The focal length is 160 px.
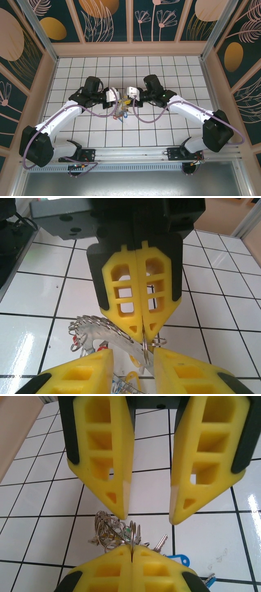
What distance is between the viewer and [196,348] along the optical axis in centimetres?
31.9

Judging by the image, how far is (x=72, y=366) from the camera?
0.230ft

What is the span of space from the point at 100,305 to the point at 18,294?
0.288 m

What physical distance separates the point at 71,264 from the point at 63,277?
0.041m

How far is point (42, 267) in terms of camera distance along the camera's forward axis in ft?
1.167

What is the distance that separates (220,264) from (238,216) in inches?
11.27

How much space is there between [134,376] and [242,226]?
2.367 feet

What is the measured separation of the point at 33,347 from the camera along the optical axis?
260mm

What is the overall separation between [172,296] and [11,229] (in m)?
0.457

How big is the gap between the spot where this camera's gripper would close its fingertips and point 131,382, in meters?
0.197

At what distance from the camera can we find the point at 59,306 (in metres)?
0.310

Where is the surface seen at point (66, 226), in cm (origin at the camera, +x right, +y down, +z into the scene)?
(-3.7, -4.1, 9.3)

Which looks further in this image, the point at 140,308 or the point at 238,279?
the point at 238,279

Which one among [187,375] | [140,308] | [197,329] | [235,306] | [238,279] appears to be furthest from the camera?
[238,279]

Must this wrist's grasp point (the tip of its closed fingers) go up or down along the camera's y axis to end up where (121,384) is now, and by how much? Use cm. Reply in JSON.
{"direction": "down", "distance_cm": 10.1}

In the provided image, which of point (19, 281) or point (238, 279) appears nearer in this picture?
point (19, 281)

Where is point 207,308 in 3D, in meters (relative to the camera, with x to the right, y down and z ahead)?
(0.187, 0.025, 0.387)

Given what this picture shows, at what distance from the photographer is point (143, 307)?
10.0 cm

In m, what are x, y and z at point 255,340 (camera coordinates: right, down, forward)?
(0.284, 0.096, 0.361)

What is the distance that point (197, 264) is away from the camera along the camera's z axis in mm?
480

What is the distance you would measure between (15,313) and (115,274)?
0.275 m

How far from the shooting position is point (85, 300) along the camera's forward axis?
331 millimetres

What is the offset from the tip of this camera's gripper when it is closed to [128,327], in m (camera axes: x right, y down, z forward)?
(-0.003, -0.015, 0.011)

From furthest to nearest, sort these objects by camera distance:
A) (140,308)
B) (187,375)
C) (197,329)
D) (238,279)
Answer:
(238,279) > (197,329) > (140,308) > (187,375)

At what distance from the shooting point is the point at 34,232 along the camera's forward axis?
413 mm

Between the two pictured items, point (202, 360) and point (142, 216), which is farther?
point (202, 360)

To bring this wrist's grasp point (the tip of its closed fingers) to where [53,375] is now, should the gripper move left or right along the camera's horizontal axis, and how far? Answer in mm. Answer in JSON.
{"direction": "left", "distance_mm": 32}
